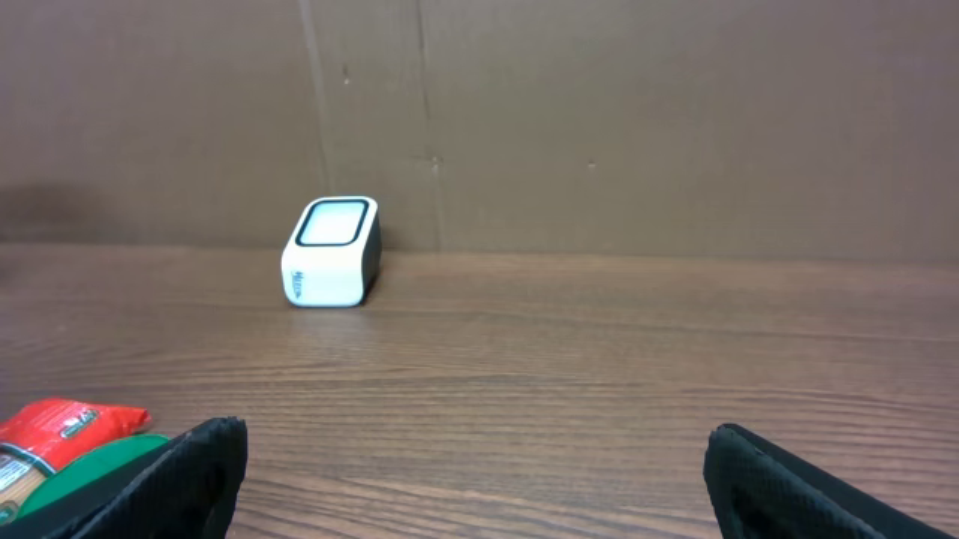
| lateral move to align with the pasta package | Left 27.7 cm. |
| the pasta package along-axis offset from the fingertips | 17.5 cm. |
